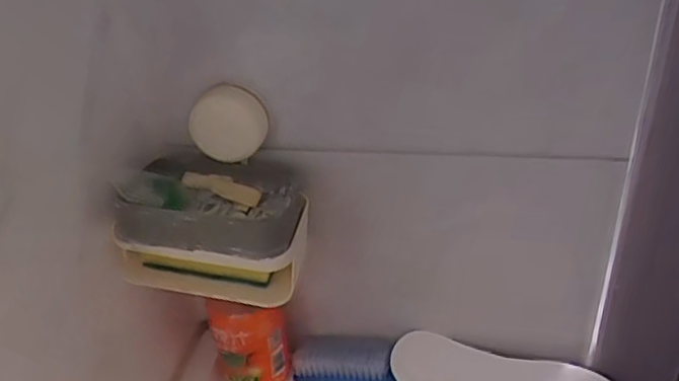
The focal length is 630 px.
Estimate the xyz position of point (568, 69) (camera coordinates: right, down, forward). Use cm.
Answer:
(16.4, -8.7, 44.9)

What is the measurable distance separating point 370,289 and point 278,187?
0.141 metres

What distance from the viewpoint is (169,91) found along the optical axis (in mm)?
482

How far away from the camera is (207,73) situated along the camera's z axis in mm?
472

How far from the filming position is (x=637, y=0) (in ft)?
1.290

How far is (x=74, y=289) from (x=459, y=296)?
31.2 centimetres

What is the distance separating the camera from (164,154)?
1.637 feet

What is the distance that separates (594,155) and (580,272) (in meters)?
0.112

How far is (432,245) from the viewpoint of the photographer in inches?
20.68

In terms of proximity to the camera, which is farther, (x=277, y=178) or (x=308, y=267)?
(x=308, y=267)

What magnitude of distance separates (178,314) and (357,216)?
0.206 metres

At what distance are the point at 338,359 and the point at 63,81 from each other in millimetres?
327

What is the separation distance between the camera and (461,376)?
1.785 feet

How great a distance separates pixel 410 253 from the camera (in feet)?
1.752

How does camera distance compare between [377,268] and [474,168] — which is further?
[377,268]

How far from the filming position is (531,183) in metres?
0.464

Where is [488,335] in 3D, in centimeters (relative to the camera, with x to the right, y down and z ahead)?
(13.3, 12.9, 55.7)

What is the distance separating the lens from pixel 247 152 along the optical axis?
48.2 cm

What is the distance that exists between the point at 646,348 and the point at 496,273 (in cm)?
13.1

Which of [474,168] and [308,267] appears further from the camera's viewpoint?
[308,267]

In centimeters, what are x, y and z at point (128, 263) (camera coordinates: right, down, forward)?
(-15.9, 5.5, 47.1)
